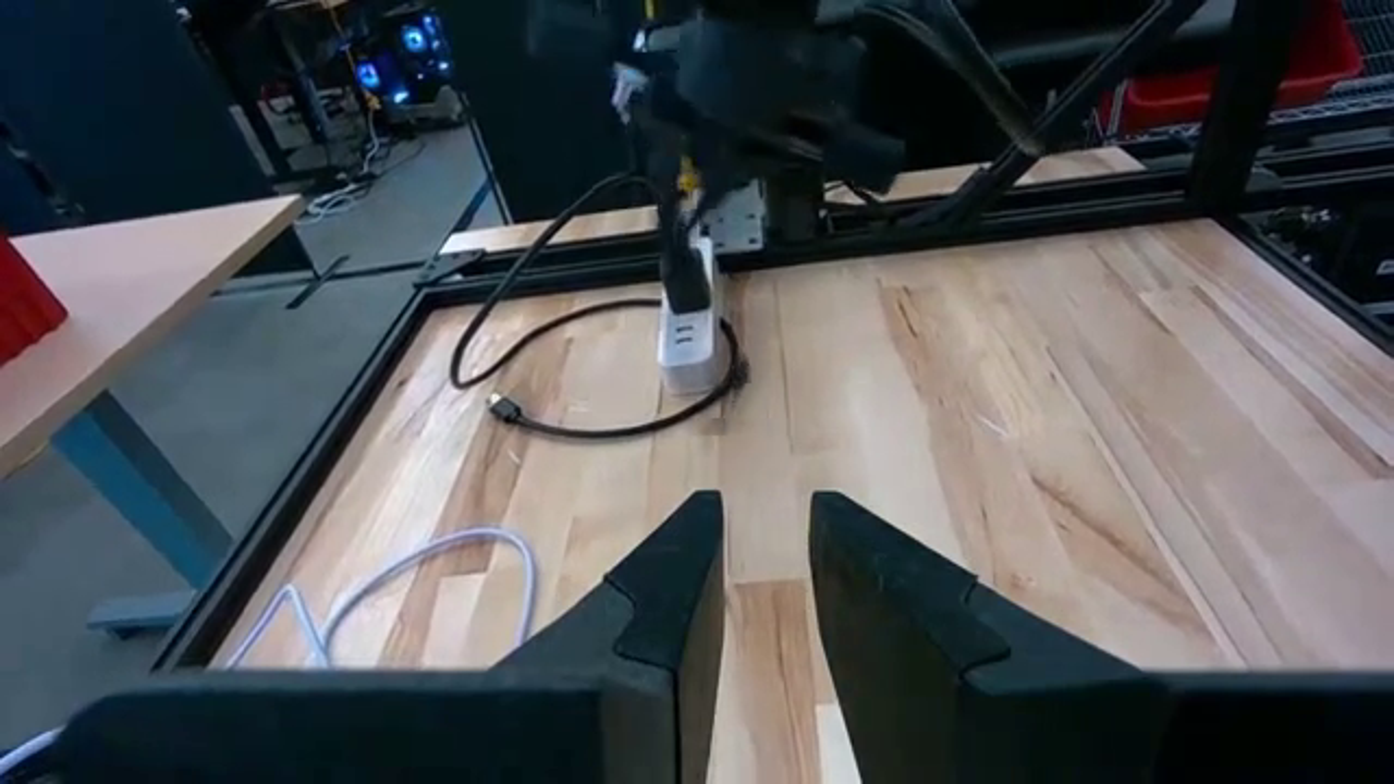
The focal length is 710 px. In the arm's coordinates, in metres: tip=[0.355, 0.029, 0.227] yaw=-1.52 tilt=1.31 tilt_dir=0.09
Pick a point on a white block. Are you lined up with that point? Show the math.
White block: at (695, 347)
Spot straight below the gripper: below the image
Error right in the image ≈ -0.042 m
Error up in the image ≈ 0.356 m
Image right, in the arm's axes = (cos(yaw), sin(yaw)) = (cos(-1.52), sin(-1.52)) = (0.051, -0.999)
Image up, in the arm's axes = (-sin(yaw), cos(yaw)) = (0.999, 0.051)
Move = error right × image right + error up × image up = -0.042 × (0.051, -0.999) + 0.356 × (0.999, 0.051) = (0.354, 0.060) m
New position = tip + move = (0.355, 0.029) + (0.354, 0.060) = (0.709, 0.089) m
Length of the move = √(0.354² + 0.060²) = 0.359 m
Lined up (within 0.02 m)? 0.359 ≥ 0.02, so no
